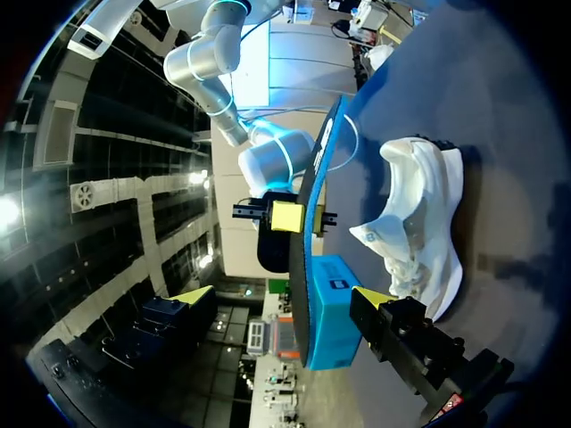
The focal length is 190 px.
What depth does the camera see pixel 422,238 at?
a) 0.12 m
b) 0.18 m
c) 0.26 m
d) 0.08 m
=> b
Find the depth of pixel 430,314.
a) 0.18 m
b) 0.28 m
=> a
Please report the distance between the lens and pixel 358,82.
a) 1.84 m
b) 1.06 m
=> a
which of pixel 153,224 and pixel 174,180 does the camera see from farther away
a) pixel 174,180
b) pixel 153,224
=> a
how far between pixel 174,180 and pixel 153,224
a) 1.67 m
b) 3.07 m
=> a
Who's farther from the camera here, pixel 302,160 or pixel 151,165?
a) pixel 302,160
b) pixel 151,165
=> b
